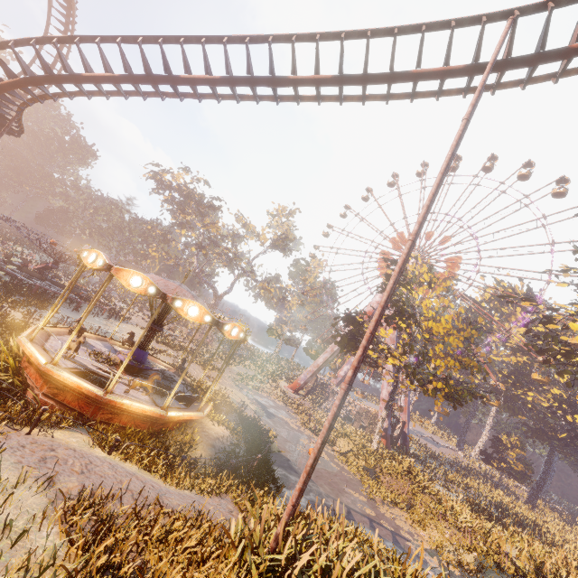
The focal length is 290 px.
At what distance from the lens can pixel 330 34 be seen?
34.0ft

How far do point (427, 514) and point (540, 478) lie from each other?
40.8m

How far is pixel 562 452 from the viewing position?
43875mm

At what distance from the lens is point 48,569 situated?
12.5 feet

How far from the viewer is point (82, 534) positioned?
4309 millimetres

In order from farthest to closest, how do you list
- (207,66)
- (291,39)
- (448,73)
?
(207,66)
(291,39)
(448,73)

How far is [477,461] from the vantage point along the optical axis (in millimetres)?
58531

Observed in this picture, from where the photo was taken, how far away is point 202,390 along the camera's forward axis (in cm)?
1417

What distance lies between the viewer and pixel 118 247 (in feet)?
254

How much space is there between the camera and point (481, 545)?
1529cm

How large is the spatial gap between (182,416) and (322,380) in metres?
40.2

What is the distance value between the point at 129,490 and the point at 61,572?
281 centimetres

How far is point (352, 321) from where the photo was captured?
28.8 meters

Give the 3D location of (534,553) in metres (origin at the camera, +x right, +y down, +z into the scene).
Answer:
(14.70, 15.84, 17.33)

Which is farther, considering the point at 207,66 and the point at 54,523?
the point at 207,66

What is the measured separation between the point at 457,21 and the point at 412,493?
83.7ft

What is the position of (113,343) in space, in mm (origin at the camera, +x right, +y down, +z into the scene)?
(-9207, 2864, 15148)

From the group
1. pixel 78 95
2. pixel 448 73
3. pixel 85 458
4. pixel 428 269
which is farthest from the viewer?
pixel 428 269

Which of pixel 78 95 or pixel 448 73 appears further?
pixel 78 95

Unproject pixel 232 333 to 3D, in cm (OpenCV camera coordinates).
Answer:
(-221, 175, 1131)

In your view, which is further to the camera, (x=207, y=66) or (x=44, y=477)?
(x=207, y=66)

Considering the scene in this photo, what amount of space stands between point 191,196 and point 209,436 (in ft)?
154

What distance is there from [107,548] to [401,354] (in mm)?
23687
